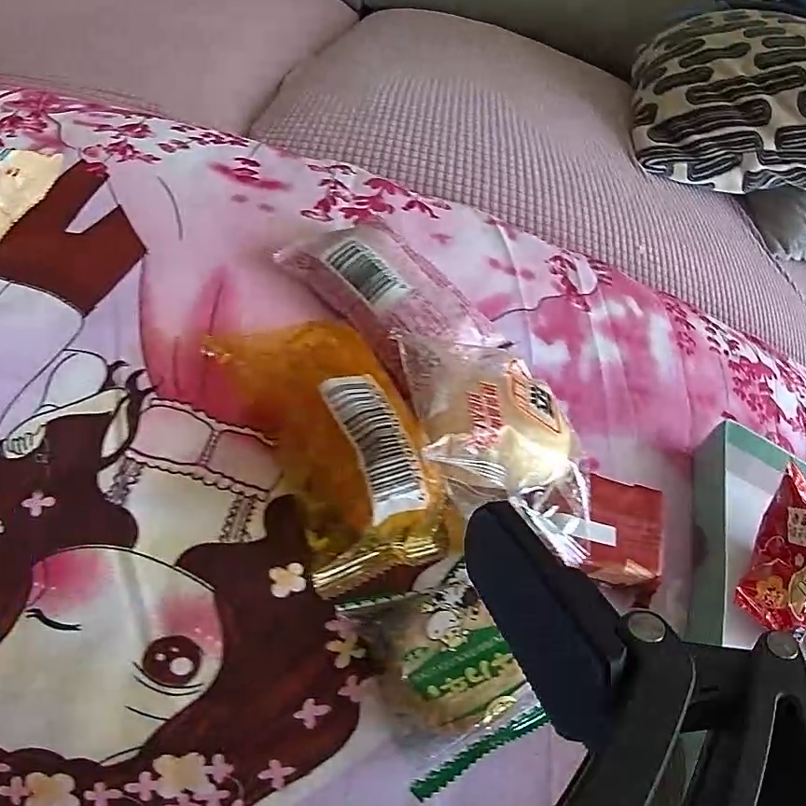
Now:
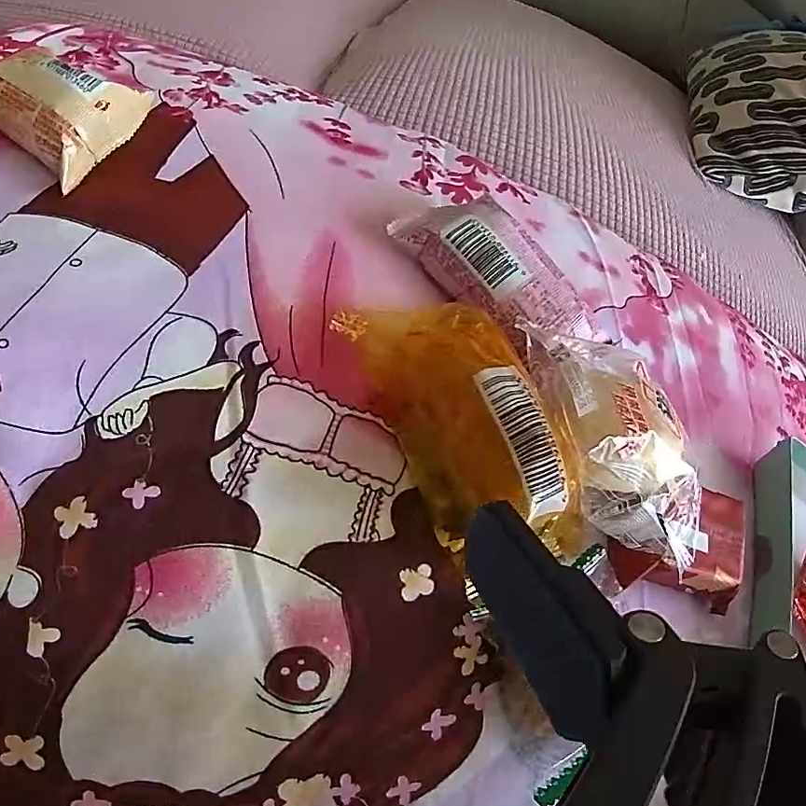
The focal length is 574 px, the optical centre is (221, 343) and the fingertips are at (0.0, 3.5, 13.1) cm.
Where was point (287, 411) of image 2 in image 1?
[168, 429]
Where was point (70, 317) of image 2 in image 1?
out of view
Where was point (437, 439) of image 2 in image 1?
[303, 448]
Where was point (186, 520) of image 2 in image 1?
[75, 525]
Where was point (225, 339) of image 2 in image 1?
[113, 369]
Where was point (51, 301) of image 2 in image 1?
out of view
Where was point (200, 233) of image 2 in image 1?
[98, 278]
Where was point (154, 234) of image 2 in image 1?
[58, 282]
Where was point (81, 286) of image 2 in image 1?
out of view
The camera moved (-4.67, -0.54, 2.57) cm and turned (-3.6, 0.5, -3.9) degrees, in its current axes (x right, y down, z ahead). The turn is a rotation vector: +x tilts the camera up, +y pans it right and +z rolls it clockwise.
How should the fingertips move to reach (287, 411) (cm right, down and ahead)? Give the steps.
Match in image 1: (168, 429)
Lens distortion: small
Without the rotation = (168, 429) rotated by (3.6, -0.5, 3.9) degrees = (159, 389)
Shift in x = 159 - 287 = -128 px
Pixels from centre = 159 - 221 = -62 px
Depth = (focal length * move right - pixels from centre * move ahead) / shift = (574 * (-4.67) - (-62) * 2.57) / (-128) = (-2680.58 - (-159.34)) / (-128) = -2521.24 / (-128) = 19.7 cm
Right of the camera = (x - centre x) * depth / focal length = (287 - 221) * 19.7 / 574 = 2.3 cm
Down from the camera = (y - centre y) * depth / focal length = (411 - 343) * 19.7 / 574 = 2.3 cm
Offset = (right, down, depth) - fingertips = (2.3, 2.3, 19.7) - (0.0, 3.5, 13.1) = (2.3, -1.2, 6.6) cm
Between the fingers? no
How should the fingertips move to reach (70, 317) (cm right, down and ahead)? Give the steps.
Match in image 1: out of view, so can't triangulate
Estimated depth ~ 19.5 cm
Right of the camera ~ -5.3 cm
Down from the camera ~ -0.9 cm
Offset = (right, down, depth) - fingertips = (-5.3, -0.9, 19.5) - (0.0, 3.5, 13.1) = (-5.3, -4.4, 6.4) cm
Between the fingers? no
